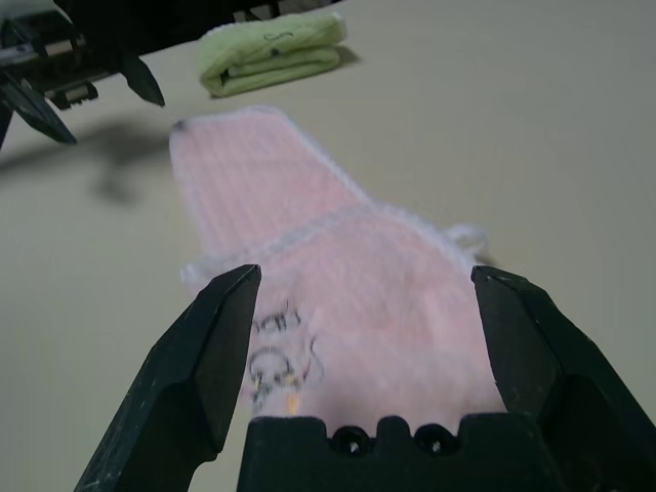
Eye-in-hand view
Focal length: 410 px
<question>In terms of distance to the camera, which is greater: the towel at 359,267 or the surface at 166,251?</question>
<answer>the surface at 166,251</answer>
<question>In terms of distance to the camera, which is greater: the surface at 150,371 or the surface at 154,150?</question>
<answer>the surface at 154,150</answer>
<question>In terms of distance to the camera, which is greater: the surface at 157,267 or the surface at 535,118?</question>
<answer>the surface at 535,118</answer>
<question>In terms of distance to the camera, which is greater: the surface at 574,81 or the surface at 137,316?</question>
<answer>the surface at 574,81</answer>
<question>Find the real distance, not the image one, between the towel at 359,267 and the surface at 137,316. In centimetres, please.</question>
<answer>13 cm</answer>
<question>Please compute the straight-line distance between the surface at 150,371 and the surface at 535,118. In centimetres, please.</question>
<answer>38 cm</answer>
